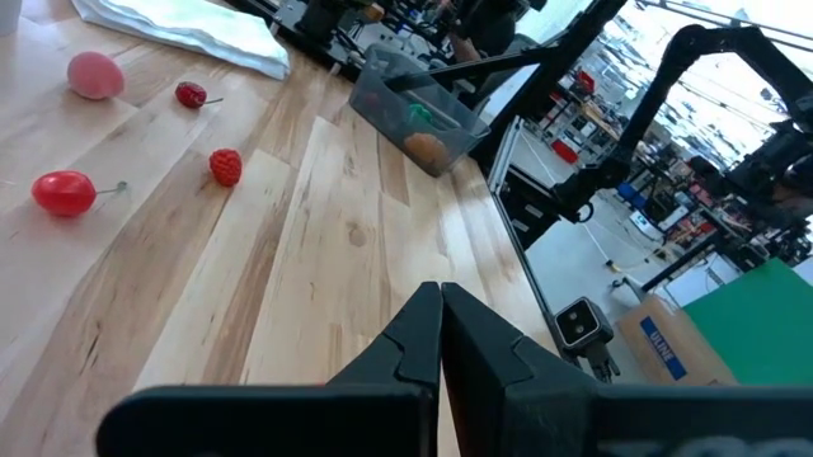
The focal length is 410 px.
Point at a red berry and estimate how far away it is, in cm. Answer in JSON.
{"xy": [224, 159], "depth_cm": 30.9}
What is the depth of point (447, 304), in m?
0.091
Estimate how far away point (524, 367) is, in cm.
6.3
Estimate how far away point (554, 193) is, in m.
0.895
